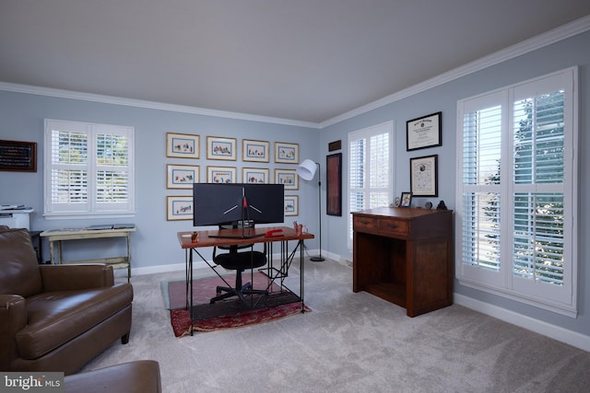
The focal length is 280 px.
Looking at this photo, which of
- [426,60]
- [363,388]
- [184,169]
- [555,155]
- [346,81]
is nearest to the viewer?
[363,388]

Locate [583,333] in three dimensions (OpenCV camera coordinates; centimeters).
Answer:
(225, 107, 223)

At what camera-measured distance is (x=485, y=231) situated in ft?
9.25

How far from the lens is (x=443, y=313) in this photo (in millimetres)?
2877

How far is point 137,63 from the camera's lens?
2.94 meters

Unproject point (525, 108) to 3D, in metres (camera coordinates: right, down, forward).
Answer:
(2.05, -0.79, 2.54)

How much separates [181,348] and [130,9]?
8.45 feet

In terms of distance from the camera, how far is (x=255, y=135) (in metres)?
4.98

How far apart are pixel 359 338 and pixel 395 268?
1577 mm

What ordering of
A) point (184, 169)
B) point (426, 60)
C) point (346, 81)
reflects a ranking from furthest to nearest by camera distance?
1. point (184, 169)
2. point (346, 81)
3. point (426, 60)

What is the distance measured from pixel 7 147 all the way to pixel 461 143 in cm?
538

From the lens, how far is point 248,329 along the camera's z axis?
2.56 m

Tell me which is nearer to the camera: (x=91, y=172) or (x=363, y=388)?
(x=363, y=388)

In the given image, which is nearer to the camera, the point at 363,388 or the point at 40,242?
the point at 363,388

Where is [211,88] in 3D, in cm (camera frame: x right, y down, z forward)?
(-107, -138, 365)

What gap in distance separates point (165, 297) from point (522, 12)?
13.8ft

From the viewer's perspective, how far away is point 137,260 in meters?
4.18

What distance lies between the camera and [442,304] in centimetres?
302

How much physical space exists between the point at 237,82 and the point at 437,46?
216 cm

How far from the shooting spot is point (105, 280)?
230 cm

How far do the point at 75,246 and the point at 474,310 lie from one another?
4.91m

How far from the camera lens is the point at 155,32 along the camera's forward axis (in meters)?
2.36

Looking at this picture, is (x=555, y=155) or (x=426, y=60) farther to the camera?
(x=426, y=60)
